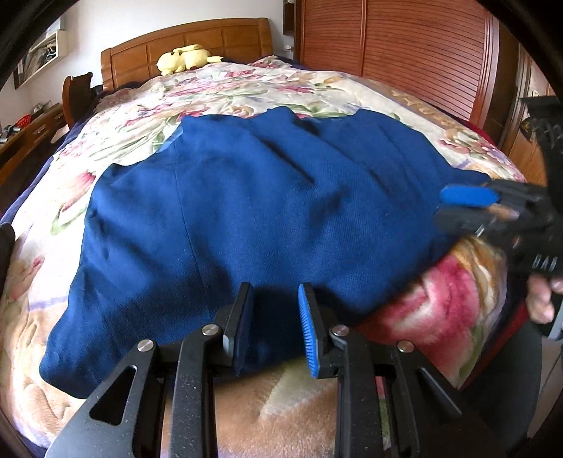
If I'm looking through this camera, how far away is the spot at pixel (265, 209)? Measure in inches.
6.1
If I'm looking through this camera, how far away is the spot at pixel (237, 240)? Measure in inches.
5.6
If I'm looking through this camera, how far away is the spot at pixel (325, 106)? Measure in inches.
18.7
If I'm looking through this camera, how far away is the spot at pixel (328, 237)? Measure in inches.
5.4
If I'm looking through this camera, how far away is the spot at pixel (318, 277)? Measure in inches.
4.9
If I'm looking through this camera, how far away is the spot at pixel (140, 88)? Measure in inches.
38.0
